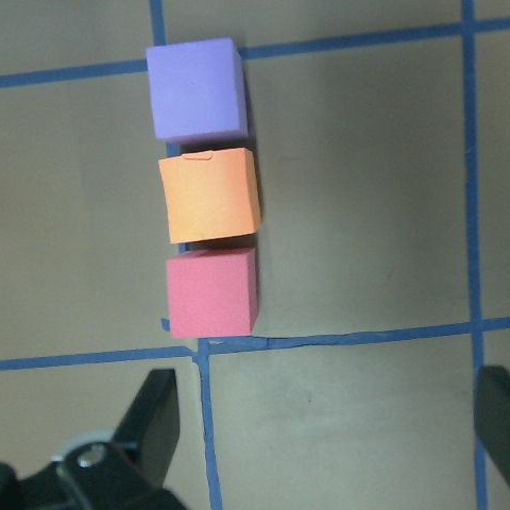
How far left or right should I steer the arm to line up with the pinkish-red foam cube located at x=213, y=290? (Unit: centimeters) Answer: Left by 7.3 cm.
gripper has to go left to reach the orange foam cube located at x=208, y=194? (Y/N) Answer: Y.
The orange foam cube located at x=208, y=194: still ahead of the fingertips after they advance 9 cm in the direction they face? (Y/N) Answer: Y.
Teleop question: on the wrist feed, do I drive up or down to aim at the orange foam cube located at x=208, y=194? Answer: Up.
Approach-axis distance from fingertips to the pinkish-red foam cube located at x=213, y=290, please. (Unit: centimeters) Answer: 19.8 cm.
